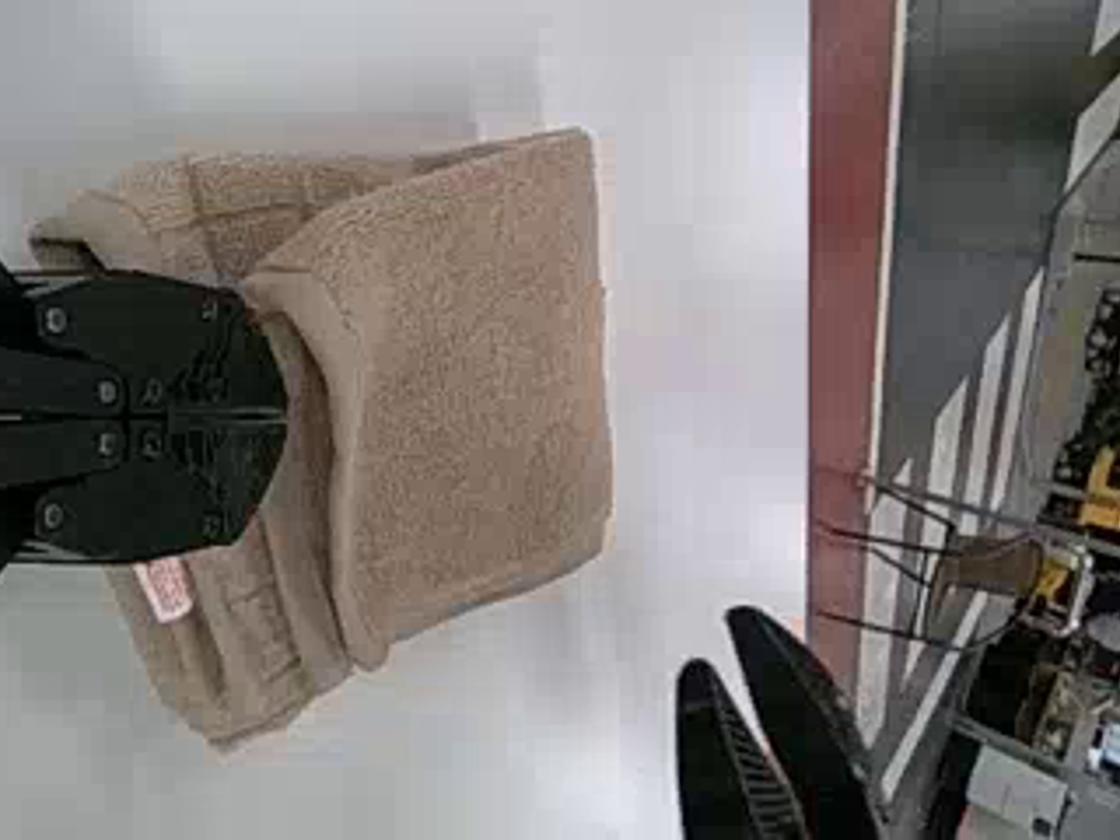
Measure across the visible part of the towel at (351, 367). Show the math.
True span ~ 16.3 cm
Opposite edges: (303, 158), (412, 632)
Span in the image = sqrt((412 - 303)**2 + (632 - 158)**2) = 486 px
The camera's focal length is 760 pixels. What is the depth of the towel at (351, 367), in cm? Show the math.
Depth = focal length * true span / span in the image = 760 * 16.3 / 486 = 25.5 cm
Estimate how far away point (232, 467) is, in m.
0.167
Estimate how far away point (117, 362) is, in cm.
13.8
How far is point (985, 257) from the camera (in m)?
4.226
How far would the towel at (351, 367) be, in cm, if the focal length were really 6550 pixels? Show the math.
Depth = focal length * true span / span in the image = 6550 * 16.3 / 486 = 219.7 cm
